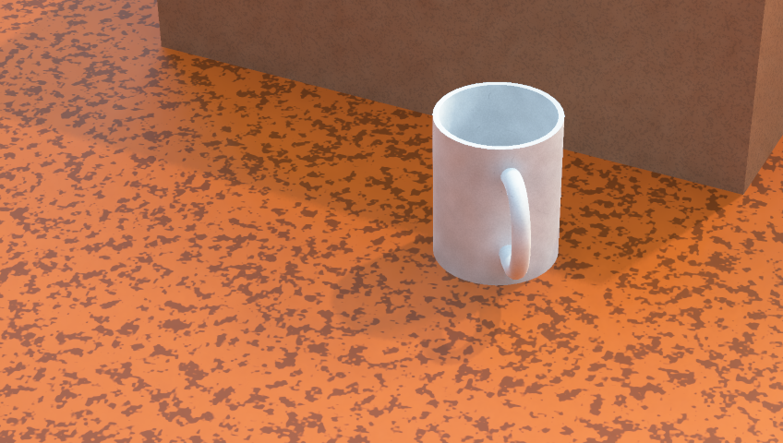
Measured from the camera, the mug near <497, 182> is 94.7 cm away.
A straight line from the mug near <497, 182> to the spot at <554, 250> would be 6.9 cm long.
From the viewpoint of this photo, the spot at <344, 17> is 112.5 cm away.
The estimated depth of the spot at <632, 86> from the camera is 105.1 cm.
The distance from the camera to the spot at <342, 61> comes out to 114.3 cm.
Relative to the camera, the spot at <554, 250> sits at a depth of 99.5 cm.
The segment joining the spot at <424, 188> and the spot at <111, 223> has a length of 18.1 cm.
